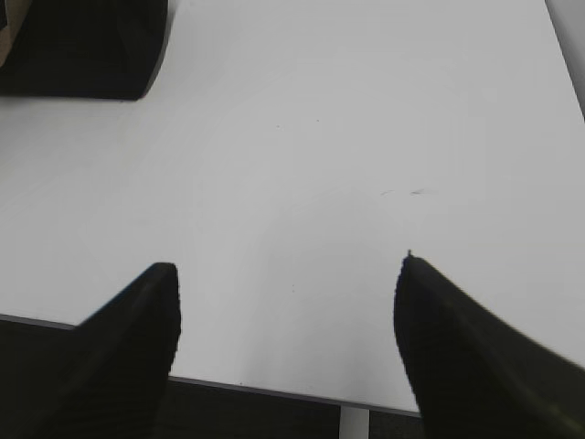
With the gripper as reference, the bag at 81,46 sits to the left.
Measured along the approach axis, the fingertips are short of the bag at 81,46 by 33.4 cm.
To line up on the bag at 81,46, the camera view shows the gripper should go up.
